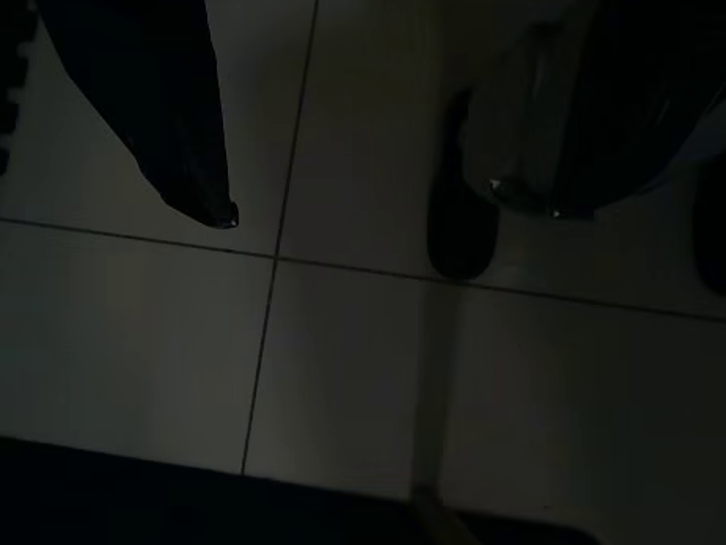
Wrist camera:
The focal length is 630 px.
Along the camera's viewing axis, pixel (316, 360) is 660 mm out.
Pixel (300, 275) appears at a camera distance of 669 mm.
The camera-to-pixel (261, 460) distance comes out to 654 mm.
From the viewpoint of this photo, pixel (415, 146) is 675 mm away.
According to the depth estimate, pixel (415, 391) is 652 mm from the camera.
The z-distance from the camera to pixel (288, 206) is 678 mm.
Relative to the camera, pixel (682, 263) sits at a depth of 651 mm.
